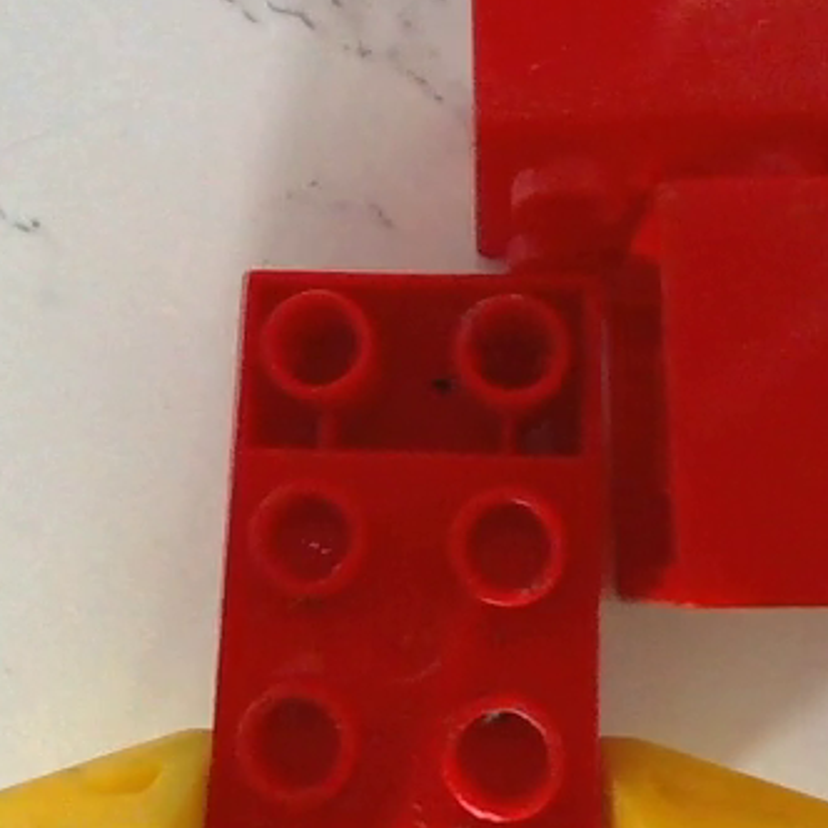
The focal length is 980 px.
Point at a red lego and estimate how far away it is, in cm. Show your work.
Position in the image: (405, 796)
Opposite edges: (223, 629), (597, 646)
Span in the image = √((597 - 223)² + (646 - 629)²) = 374 px
Actual span ≈ 3.0 cm
Distance = focal length × actual span / span in the image = 980 × 3.0 / 374 = 7.9 cm
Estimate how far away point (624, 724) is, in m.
0.10
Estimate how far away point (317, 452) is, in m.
0.08
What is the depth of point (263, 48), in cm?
11.2
